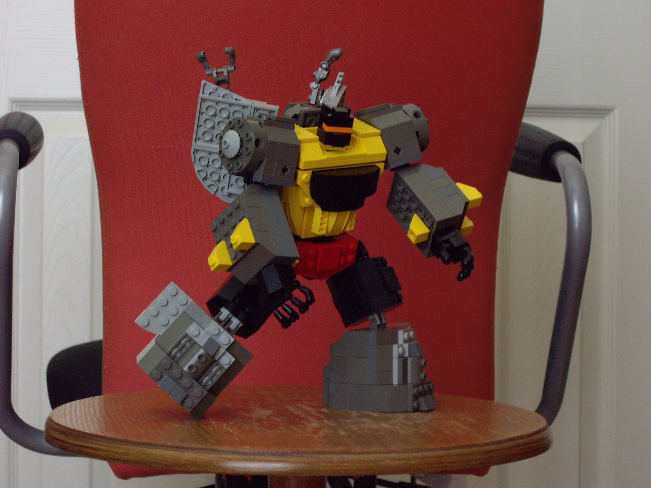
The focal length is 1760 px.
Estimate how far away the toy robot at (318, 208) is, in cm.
104.0
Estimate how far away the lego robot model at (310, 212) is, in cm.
104.0
